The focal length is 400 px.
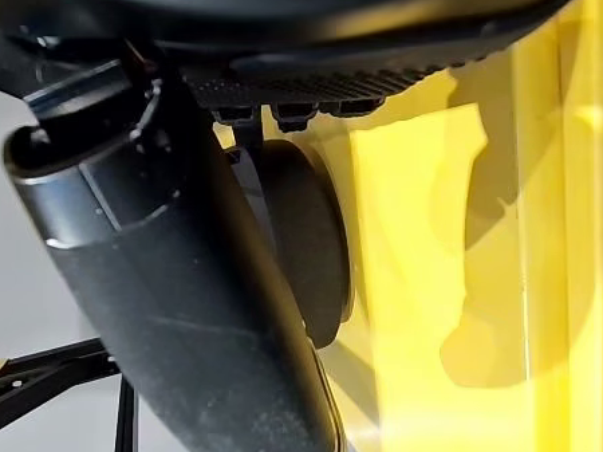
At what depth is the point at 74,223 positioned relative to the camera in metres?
0.055

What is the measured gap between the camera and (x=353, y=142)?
179mm

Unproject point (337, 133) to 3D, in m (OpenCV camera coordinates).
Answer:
(0.016, -0.043, 0.186)

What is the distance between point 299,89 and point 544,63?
0.070 meters

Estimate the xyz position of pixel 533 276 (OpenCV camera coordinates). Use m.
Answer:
(0.063, 0.014, 0.122)

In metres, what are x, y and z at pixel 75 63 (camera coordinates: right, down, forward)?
(-0.030, -0.022, 0.050)

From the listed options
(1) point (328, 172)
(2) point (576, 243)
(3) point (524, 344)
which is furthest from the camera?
(1) point (328, 172)

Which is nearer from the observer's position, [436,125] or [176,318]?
[176,318]

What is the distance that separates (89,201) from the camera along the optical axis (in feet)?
0.175

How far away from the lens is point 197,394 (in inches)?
2.76

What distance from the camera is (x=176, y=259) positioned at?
0.060m

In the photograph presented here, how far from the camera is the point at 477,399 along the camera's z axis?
15.3cm

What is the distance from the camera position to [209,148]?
0.061 meters

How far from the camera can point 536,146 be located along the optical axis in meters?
0.111

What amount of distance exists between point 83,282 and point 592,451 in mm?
136

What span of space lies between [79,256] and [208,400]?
0.033m

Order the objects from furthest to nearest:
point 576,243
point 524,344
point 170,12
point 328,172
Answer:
point 328,172 → point 524,344 → point 576,243 → point 170,12

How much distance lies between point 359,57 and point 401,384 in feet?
0.546

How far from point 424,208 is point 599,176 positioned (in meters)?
0.056

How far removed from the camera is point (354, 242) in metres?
0.189

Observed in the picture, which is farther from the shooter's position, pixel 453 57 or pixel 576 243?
pixel 576 243

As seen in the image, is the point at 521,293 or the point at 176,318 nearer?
the point at 176,318
